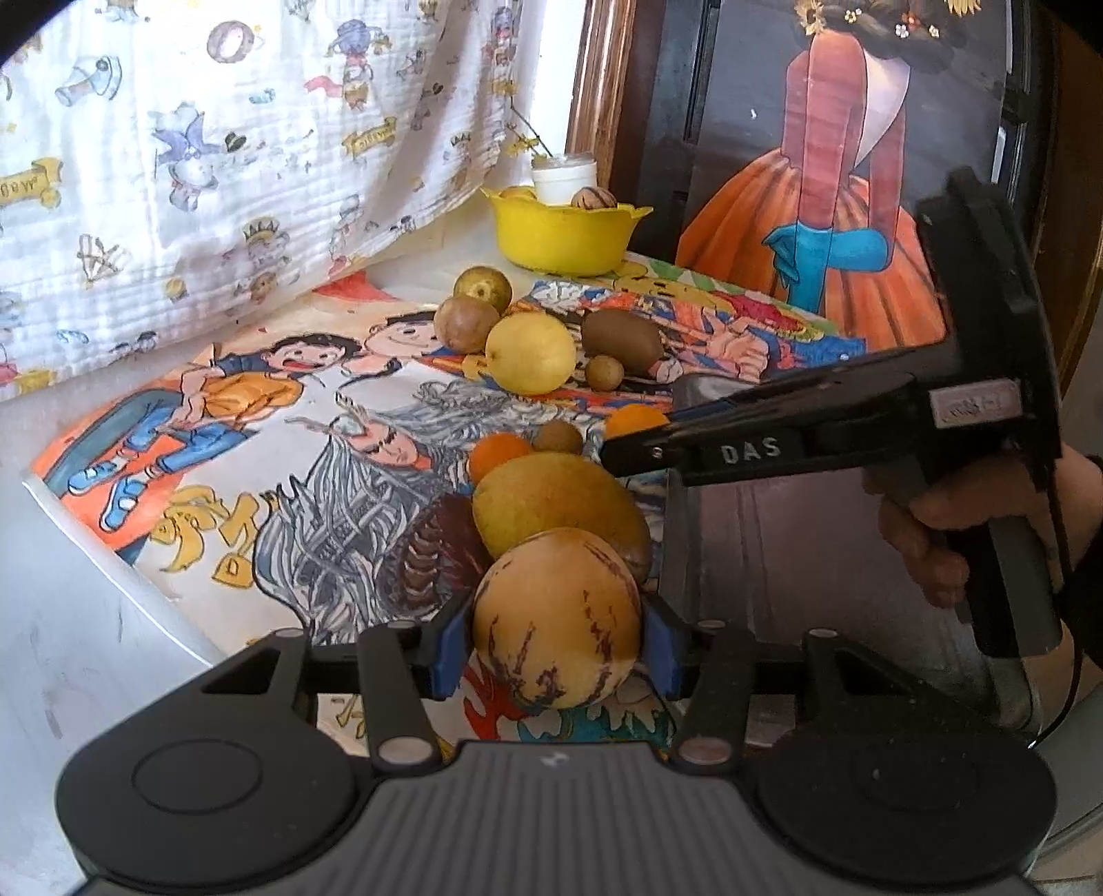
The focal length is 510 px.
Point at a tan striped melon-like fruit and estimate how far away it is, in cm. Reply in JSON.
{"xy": [557, 608], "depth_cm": 12.1}
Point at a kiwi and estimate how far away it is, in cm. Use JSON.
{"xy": [618, 334], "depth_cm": 36.6}
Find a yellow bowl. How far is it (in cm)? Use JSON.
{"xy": [564, 240], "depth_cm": 55.2}
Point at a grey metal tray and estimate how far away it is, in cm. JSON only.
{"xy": [791, 555], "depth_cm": 23.7}
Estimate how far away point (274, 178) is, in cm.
27.5
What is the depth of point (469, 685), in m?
0.154
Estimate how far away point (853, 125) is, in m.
0.641
